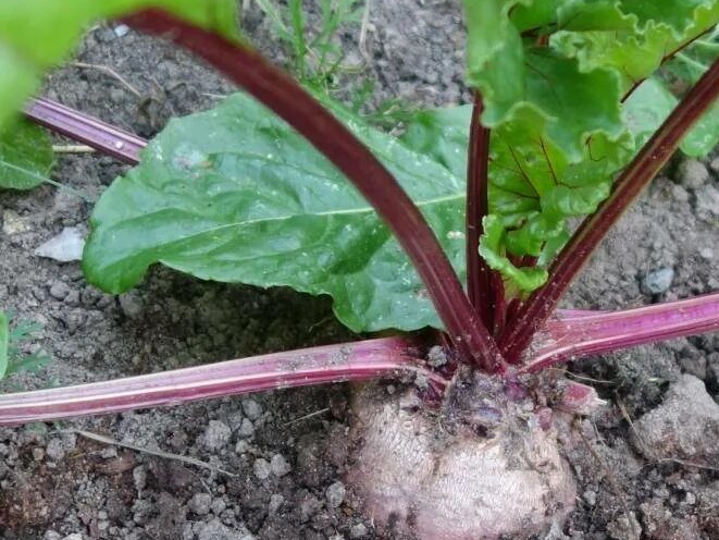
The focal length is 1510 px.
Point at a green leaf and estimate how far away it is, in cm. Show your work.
Location: (276, 212)
Edges: (100, 203), (462, 225)
Span in the image = sqrt((462 - 100)^2 + (225 - 203)^2) = 363 px
Real span ≈ 13.2 cm
Depth = focal length * real span / span in the image = 1510 * 13.2 / 363 = 54.9 cm
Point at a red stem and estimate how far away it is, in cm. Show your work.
Location: (347, 162)
Edges: (155, 9), (504, 368)
Span in the image = sqrt((504 - 155)^2 + (368 - 9)^2) = 501 px
Real span ≈ 14.0 cm
Depth = focal length * real span / span in the image = 1510 * 14.0 / 501 = 42.2 cm
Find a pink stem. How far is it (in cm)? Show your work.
Location: (86, 130)
Edges: (27, 106), (139, 152)
Span in the image = sqrt((139 - 27)^2 + (152 - 106)^2) = 121 px
Real span ≈ 4.6 cm
Depth = focal length * real span / span in the image = 1510 * 4.6 / 121 = 57.4 cm
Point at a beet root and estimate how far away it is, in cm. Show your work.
Location: (456, 470)
Edges: (354, 451), (573, 492)
Span in the image = sqrt((573 - 354)^2 + (492 - 451)^2) = 223 px
Real span ≈ 8.0 cm
Depth = focal length * real span / span in the image = 1510 * 8.0 / 223 = 54.2 cm
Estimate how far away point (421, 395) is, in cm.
53.4
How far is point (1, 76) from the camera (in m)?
0.313
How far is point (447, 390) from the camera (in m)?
0.528
